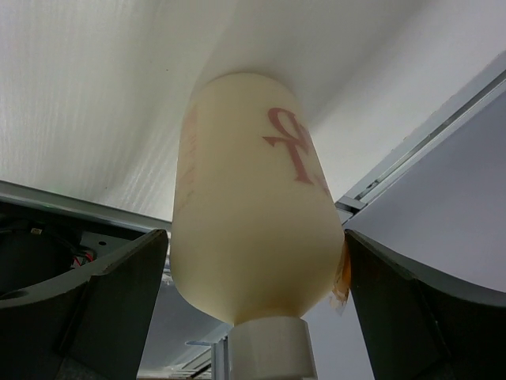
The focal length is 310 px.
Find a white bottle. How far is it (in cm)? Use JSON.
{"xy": [257, 241], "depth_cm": 10.5}
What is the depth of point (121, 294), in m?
0.100
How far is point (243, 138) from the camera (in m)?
0.135
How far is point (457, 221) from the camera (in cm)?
26.6
